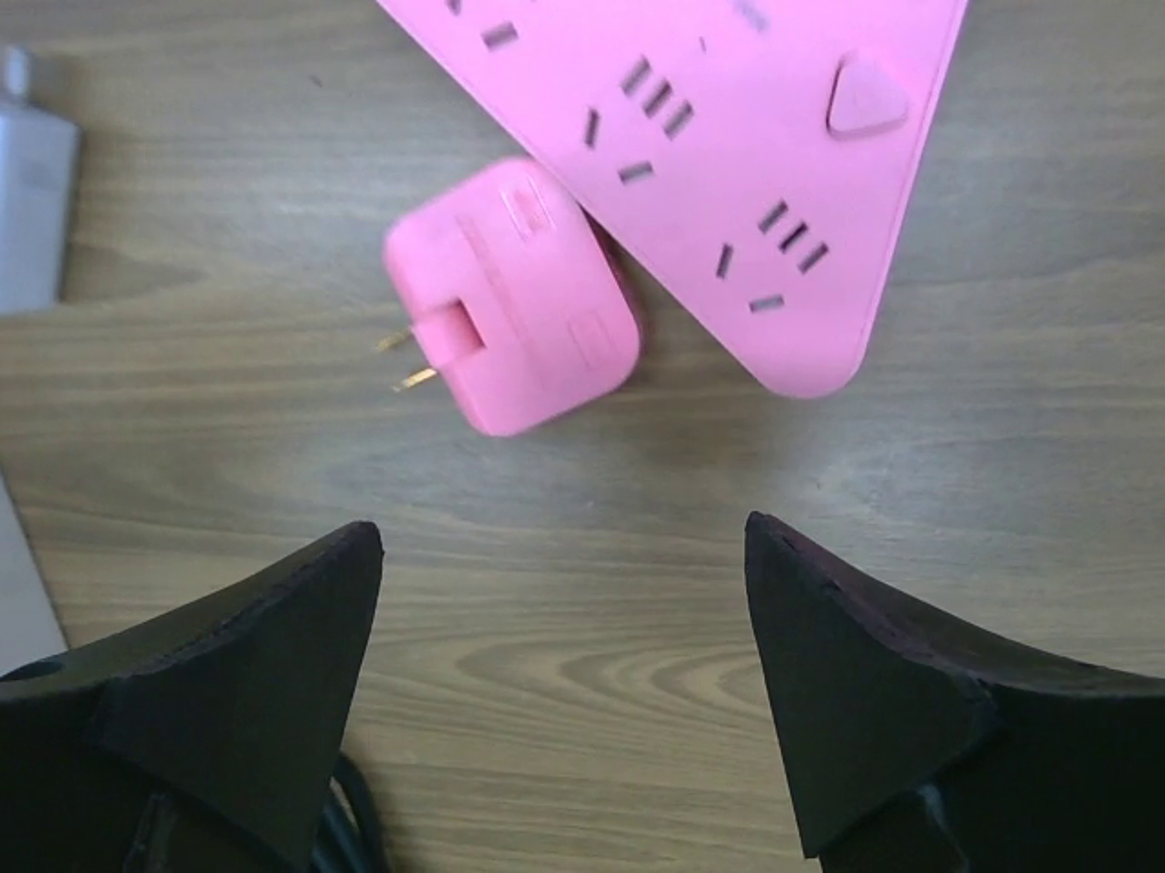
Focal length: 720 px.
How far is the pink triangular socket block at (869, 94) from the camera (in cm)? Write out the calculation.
Physical size ≈ 1.4 cm
Opposite edges: (869, 59), (869, 133)
Size in pixels = 133 - 59 = 74 px
Distance from the camera = focal length × physical size / size in pixels = 720 × 1.4 / 74 = 13.6 cm
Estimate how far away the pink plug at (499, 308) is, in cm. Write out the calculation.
Physical size ≈ 6.4 cm
Opposite edges: (442, 195), (553, 416)
Size in pixels = √((553 - 442)² + (416 - 195)²) = 247 px
Distance from the camera = focal length × physical size / size in pixels = 720 × 6.4 / 247 = 18.7 cm
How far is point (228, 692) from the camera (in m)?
0.087
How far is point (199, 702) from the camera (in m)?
0.080
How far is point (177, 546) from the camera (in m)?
0.243
